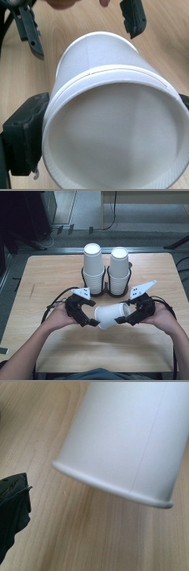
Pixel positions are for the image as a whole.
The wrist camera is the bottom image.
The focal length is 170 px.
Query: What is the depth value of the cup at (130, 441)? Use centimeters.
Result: Roughly 8.0 centimeters from the viewpoint.
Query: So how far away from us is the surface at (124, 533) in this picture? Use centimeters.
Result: Roughly 18.7 centimeters.
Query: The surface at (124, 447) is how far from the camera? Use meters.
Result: Roughly 0.080 meters.
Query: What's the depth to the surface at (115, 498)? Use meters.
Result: Estimated at 0.203 meters.
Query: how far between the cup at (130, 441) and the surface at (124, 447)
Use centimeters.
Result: That's roughly 0.4 centimeters.
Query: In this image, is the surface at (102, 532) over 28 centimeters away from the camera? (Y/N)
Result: N
